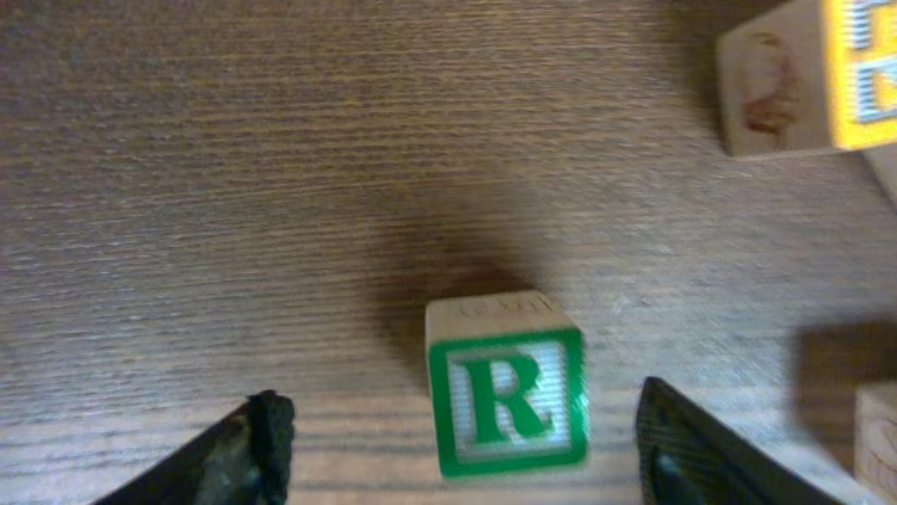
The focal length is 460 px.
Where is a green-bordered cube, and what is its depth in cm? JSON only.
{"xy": [506, 369], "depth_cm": 8.7}
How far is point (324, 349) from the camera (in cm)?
11.9
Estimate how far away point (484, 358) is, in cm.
8.7
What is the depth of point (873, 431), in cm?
12.1
